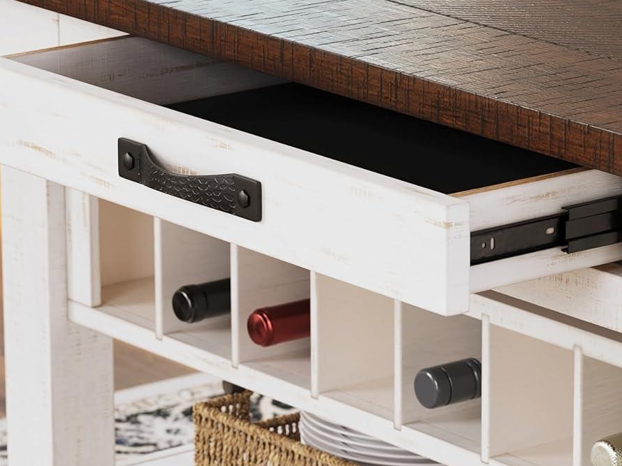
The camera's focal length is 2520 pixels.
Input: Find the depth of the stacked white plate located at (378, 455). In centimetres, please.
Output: About 221.0 cm.
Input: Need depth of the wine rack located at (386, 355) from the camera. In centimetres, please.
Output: About 204.5 cm.
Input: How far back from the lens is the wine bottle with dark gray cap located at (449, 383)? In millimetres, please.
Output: About 1916 mm.
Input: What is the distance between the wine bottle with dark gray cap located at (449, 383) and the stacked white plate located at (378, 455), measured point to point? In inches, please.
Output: About 12.2 in.
